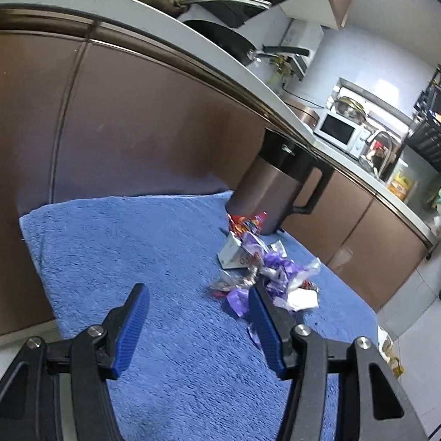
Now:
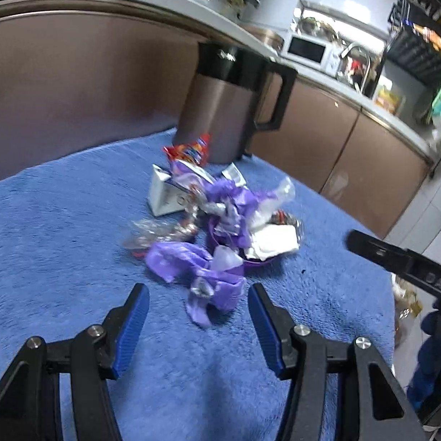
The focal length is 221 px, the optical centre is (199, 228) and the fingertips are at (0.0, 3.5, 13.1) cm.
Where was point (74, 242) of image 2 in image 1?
[167, 275]
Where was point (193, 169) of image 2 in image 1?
[257, 241]
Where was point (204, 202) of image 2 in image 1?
[262, 266]
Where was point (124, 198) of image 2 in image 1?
[199, 248]
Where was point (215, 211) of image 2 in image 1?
[267, 273]
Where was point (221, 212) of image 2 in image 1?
[271, 275]
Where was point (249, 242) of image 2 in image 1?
[286, 298]
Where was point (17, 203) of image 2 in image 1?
[108, 227]
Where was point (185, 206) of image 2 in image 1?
[245, 265]
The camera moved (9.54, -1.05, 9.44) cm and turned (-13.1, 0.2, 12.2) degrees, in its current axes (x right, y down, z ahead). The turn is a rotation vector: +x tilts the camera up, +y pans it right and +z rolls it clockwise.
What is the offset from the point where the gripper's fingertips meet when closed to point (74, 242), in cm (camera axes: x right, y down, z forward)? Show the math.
Match in image 1: (167, 275)
Lens distortion: too large to triangulate
Depth ≈ 20.5 cm
Right of the camera ≈ -13.1 cm
Down from the camera ≈ 1.5 cm
From the fingertips = (right, down, depth) − fingertips = (-13.1, 1.5, 20.5) − (0.0, 3.5, 13.1) = (-13.1, -2.0, 7.4) cm
Would the fingertips close on that exact spot? no
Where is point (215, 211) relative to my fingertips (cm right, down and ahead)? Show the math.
Match in image 1: (267, 273)
Lens distortion: too large to triangulate
Depth ≈ 23.3 cm
Right of the camera = (x − centre x) × depth ÷ focal length = (215 − 199) × 23.3 ÷ 221 = 1.7 cm
Down from the camera = (y − centre y) × depth ÷ focal length = (211 − 228) × 23.3 ÷ 221 = -1.8 cm
From the fingertips = (right, down, depth) − fingertips = (1.7, -1.8, 23.3) − (0.0, 3.5, 13.1) = (1.7, -5.3, 10.2) cm
Would the fingertips close on that exact spot? no
